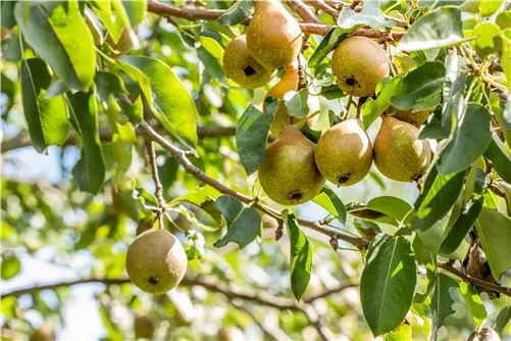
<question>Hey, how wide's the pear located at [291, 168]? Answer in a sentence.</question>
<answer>The span of the pear located at [291, 168] from edge to edge is 5.5 centimeters.</answer>
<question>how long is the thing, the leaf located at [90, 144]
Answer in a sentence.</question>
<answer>End to end, the leaf located at [90, 144] spans about 8.6 centimeters.</answer>
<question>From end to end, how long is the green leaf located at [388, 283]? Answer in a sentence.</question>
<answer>The true length of the green leaf located at [388, 283], not its pixel size, is 9.3 centimeters.</answer>
